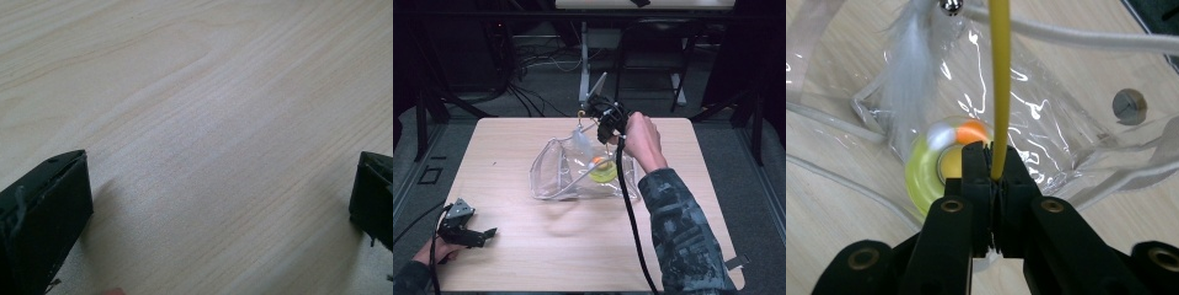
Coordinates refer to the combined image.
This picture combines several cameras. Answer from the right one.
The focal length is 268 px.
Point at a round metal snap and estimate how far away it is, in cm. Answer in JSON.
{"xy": [1129, 105], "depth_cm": 34.7}
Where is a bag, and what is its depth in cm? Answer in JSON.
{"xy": [1054, 111], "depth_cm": 33.4}
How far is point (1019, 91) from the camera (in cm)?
32.9
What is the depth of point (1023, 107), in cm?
32.9
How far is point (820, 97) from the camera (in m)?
0.30
